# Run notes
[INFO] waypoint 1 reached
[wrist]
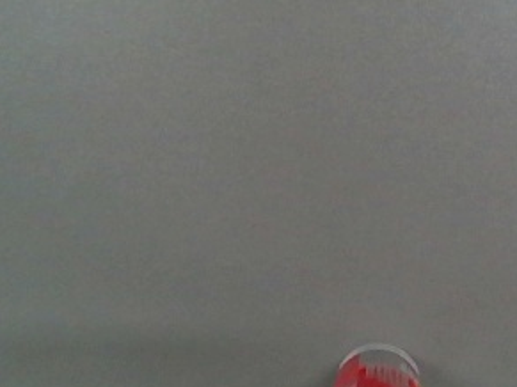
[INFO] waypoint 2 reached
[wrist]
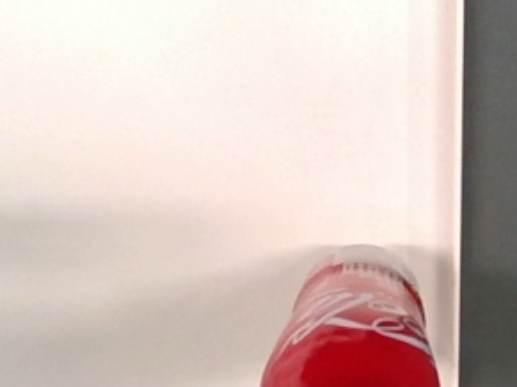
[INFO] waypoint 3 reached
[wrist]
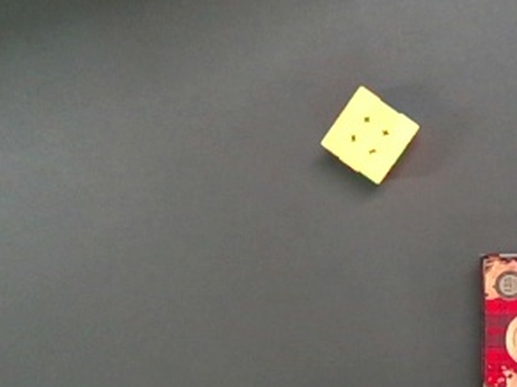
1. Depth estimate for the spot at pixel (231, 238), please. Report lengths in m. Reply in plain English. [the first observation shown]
From where the picture was taken, the spot at pixel (231, 238) is about 0.409 meters away.
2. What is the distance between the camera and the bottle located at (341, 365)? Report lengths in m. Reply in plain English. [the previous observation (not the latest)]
The camera sees the bottle located at (341, 365) at a depth of 0.172 meters.
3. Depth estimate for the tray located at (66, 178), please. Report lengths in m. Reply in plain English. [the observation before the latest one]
From the look of it, the tray located at (66, 178) is 0.347 meters from the camera.
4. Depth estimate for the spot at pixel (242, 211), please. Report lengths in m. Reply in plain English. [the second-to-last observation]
The spot at pixel (242, 211) lies at roughly 0.333 meters from the camera.
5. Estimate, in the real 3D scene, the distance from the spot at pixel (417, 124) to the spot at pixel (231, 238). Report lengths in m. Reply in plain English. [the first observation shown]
In the real scene, the spot at pixel (417, 124) and the spot at pixel (231, 238) are separated by 0.127 meters, point to point.
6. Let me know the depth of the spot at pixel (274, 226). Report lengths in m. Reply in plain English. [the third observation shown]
Seen from the camera, the spot at pixel (274, 226) lies at a depth of 0.608 meters.
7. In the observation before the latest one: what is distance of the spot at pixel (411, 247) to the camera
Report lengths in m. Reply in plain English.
From the look of it, the spot at pixel (411, 247) is 0.319 meters from the camera.
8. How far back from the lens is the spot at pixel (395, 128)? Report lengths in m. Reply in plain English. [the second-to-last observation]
Seen from the camera, the spot at pixel (395, 128) lies at a depth of 0.310 meters.
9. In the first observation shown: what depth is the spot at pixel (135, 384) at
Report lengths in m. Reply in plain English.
The depth at the spot at pixel (135, 384) is 0.426 meters.
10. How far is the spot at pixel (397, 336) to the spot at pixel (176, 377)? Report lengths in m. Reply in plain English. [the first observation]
The Euclidean distance from the spot at pixel (397, 336) to the spot at pixel (176, 377) measures 0.134 meters.
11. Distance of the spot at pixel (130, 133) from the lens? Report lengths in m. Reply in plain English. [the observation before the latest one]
From where the picture was taken, the spot at pixel (130, 133) is about 0.336 meters away.
